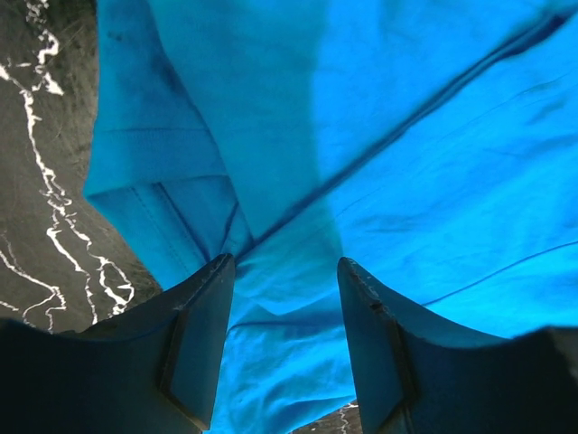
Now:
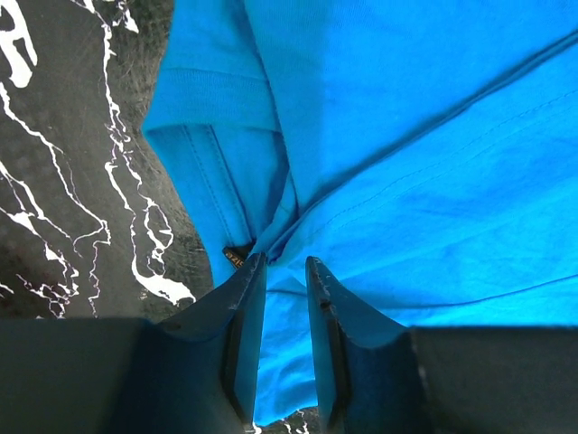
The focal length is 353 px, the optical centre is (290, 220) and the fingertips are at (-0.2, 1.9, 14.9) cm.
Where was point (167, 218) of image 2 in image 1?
[124, 273]
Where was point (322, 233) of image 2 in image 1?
[282, 264]
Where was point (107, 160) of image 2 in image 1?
[48, 226]
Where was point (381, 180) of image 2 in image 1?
[333, 208]
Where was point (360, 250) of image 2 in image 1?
[322, 275]
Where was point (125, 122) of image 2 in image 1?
[63, 186]
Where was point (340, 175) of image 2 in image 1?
[292, 209]
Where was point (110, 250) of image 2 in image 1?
[66, 314]
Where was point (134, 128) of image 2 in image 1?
[74, 191]
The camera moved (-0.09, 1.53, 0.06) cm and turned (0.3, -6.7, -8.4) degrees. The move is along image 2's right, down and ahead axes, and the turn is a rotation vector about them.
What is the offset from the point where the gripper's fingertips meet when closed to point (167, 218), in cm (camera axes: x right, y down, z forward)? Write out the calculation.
In image 1: (124, 273)
Lens distortion: small
Corrected for the turn = (124, 273) rotated by (-0.3, 6.7, 8.4) degrees = (166, 252)
Shift in y = 252 - 218 = 34 px
Pixels from centre = 252 - 220 = 32 px
Depth = (focal length * move down - pixels from centre * move ahead) / shift = (353 * 1.53 - 32 * 0.06) / 34 = (540.09 - 1.92) / 34 = 538.17 / 34 = 15.8 cm
Right of the camera = (x - centre x) * depth / focal length = (167 - 290) * 15.8 / 353 = -5.5 cm
Down from the camera = (y - centre y) * depth / focal length = (218 - 220) * 15.8 / 353 = -0.1 cm
From the fingertips = (right, down, depth) - fingertips = (-5.5, -0.1, 15.8) - (-0.2, 1.9, 14.9) = (-5.3, -2.0, 0.9) cm
Would closing now pinch that exact spot? no
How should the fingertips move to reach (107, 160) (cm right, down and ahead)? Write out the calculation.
In image 1: (48, 226)
Lens distortion: small
Corrected for the turn = (48, 226) rotated by (-0.3, 6.7, 8.4) degrees = (106, 197)
Shift in y = 197 - 160 = 37 px
Pixels from centre = 197 - 220 = -23 px
Depth = (focal length * move down - pixels from centre * move ahead) / shift = (353 * 1.53 - (-23) * 0.06) / 37 = (540.09 - (-1.38)) / 37 = 541.47 / 37 = 14.6 cm
Right of the camera = (x - centre x) * depth / focal length = (107 - 290) * 14.6 / 353 = -7.6 cm
Down from the camera = (y - centre y) * depth / focal length = (160 - 220) * 14.6 / 353 = -2.5 cm
From the fingertips = (right, down, depth) - fingertips = (-7.6, -2.5, 14.6) - (-0.2, 1.9, 14.9) = (-7.4, -4.4, -0.3) cm
Would closing now pinch that exact spot? no
